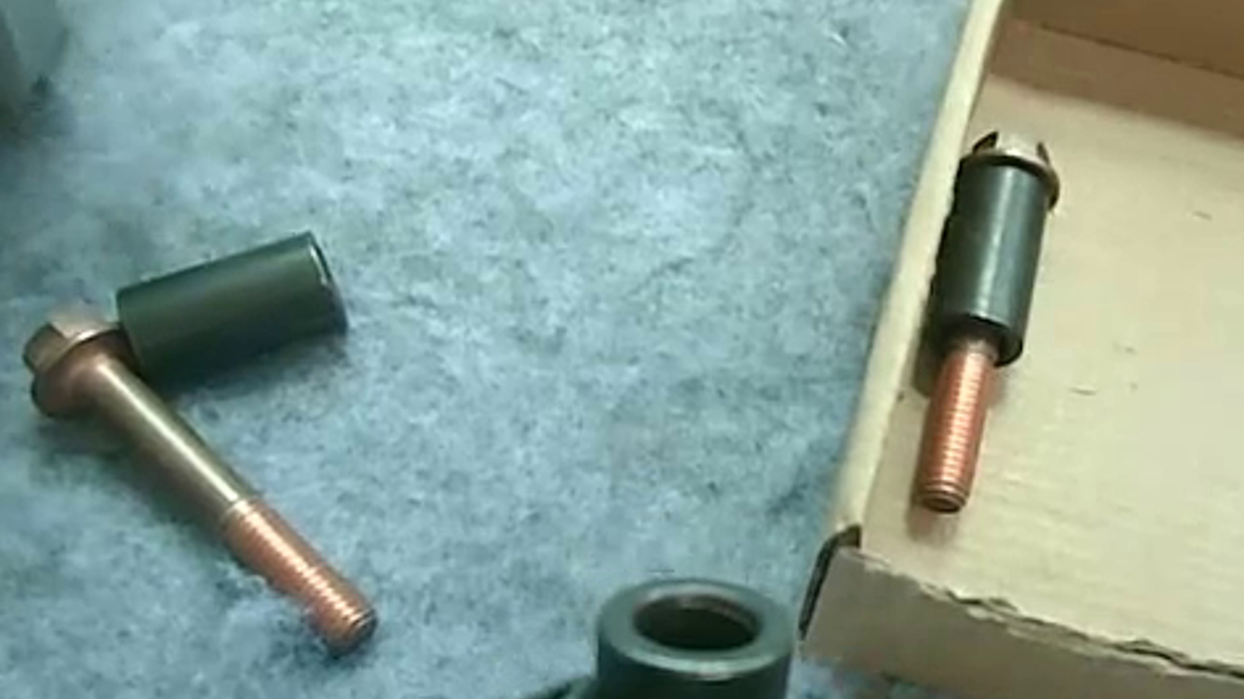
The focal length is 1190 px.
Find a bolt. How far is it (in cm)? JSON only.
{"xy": [75, 357], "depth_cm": 19.8}
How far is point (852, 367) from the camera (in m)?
0.223
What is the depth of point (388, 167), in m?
0.233
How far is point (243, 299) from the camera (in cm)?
20.5
